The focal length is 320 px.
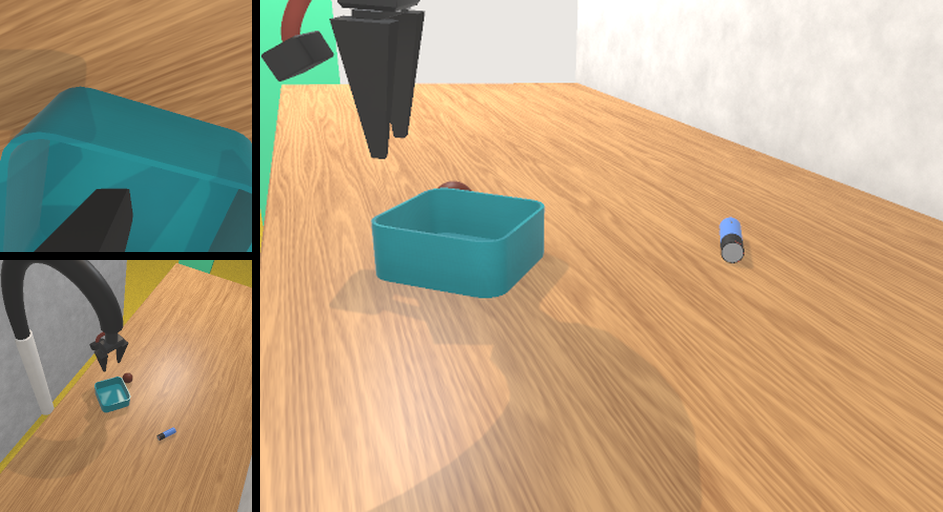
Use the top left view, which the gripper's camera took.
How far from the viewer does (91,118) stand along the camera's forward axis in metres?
0.142

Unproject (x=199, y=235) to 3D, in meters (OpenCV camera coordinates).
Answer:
(0.046, 0.070, 0.198)

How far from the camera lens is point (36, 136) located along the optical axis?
0.426 feet

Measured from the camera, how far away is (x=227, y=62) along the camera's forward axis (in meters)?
0.146

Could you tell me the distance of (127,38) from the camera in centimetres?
15.2

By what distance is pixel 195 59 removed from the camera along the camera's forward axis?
0.149 m

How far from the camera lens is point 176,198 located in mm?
187

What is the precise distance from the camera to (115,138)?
0.437 feet

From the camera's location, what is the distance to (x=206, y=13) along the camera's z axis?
0.455 feet

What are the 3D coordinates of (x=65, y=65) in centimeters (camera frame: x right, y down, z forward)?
(-2.7, -2.9, 16.5)

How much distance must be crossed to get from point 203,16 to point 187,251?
148 millimetres

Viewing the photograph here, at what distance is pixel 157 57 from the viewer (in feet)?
0.502

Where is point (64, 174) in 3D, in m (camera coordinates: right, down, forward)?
(-0.033, 0.027, 0.193)
